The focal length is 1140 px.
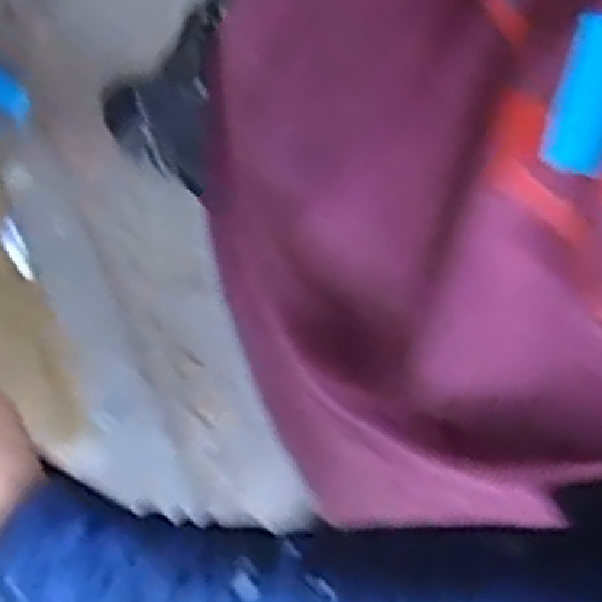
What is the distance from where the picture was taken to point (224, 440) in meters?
1.256

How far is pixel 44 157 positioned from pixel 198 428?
1.197 ft

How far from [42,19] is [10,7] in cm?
4.0

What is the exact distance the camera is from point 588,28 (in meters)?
0.220

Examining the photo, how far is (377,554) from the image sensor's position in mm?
355

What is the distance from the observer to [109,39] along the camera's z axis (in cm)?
139.5

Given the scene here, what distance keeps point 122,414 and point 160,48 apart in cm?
46.8

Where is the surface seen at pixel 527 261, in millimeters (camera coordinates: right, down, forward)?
(58, -10, 295)

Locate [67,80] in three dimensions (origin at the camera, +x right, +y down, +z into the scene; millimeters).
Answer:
(-280, -263, 1366)

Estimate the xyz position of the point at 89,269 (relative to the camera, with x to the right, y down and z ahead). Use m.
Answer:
(-0.244, -0.037, 1.311)

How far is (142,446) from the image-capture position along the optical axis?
4.083ft

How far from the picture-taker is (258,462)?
4.090 feet

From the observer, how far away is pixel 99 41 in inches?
54.67

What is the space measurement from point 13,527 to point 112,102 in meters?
1.087

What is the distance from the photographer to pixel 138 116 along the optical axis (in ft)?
4.451

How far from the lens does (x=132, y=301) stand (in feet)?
4.306

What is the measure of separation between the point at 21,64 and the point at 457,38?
1.074 metres

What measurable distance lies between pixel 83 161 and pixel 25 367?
0.690 m
